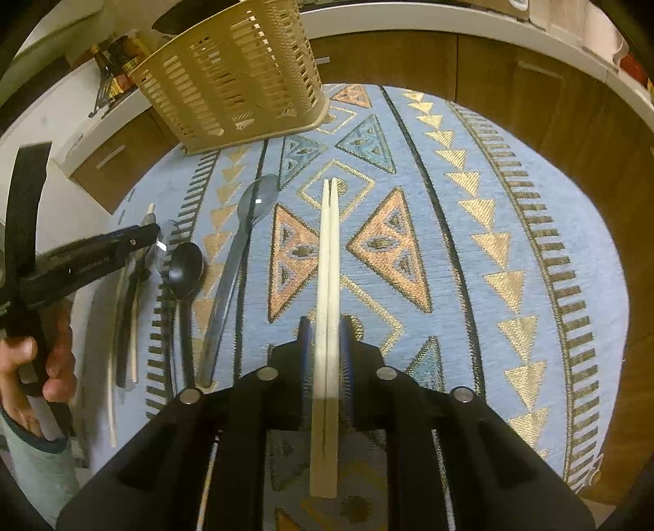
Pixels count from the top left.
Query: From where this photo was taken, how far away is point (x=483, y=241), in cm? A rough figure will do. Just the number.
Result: 13
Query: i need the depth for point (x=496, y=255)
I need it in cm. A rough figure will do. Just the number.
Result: 13
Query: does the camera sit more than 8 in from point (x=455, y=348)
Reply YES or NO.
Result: NO.
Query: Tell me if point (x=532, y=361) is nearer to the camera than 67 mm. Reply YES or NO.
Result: NO.
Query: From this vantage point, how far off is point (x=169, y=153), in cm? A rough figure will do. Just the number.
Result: 30
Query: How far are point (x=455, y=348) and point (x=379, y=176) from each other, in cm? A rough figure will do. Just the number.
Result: 12
